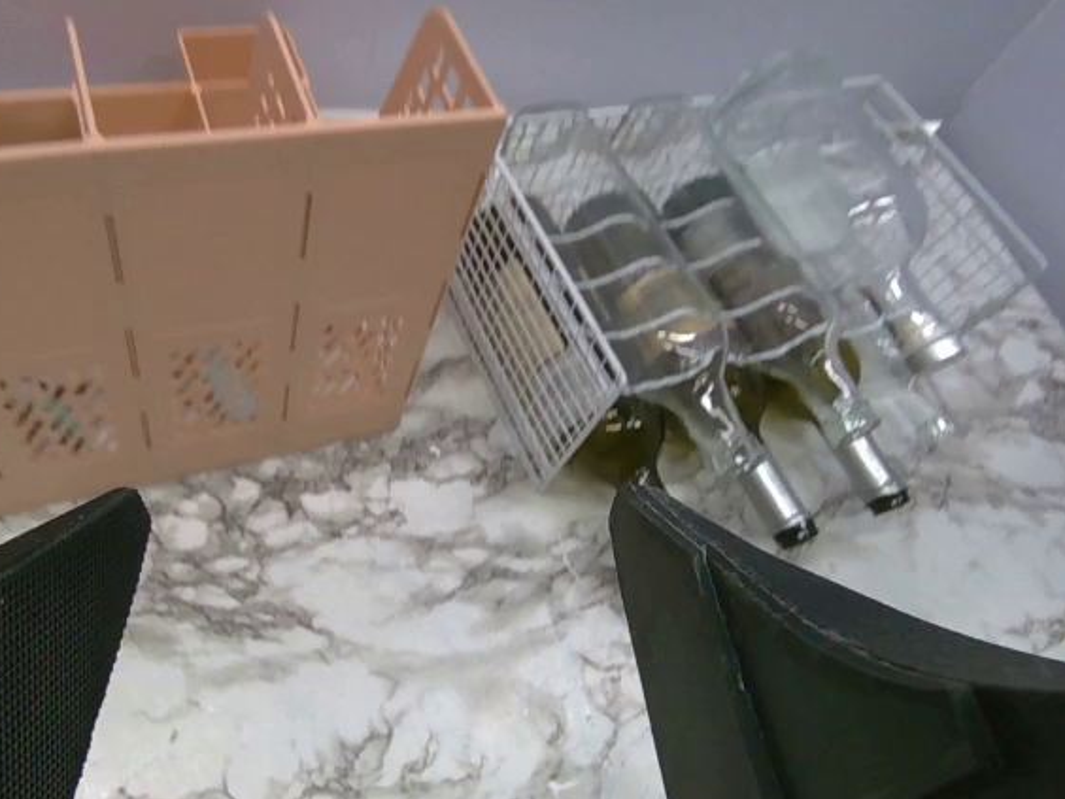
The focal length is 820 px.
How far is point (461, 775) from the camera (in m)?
0.461
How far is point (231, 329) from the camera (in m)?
0.402
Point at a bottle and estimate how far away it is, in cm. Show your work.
Position in the image: (752, 276)
Endpoints: (688, 184), (904, 500)
Span in the image = sqrt((904 - 688)^2 + (500 - 184)^2) = 383 px
True span ≈ 28.2 cm
Depth = focal length * true span / span in the image = 820 * 28.2 / 383 = 60.4 cm
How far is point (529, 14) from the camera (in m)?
0.683
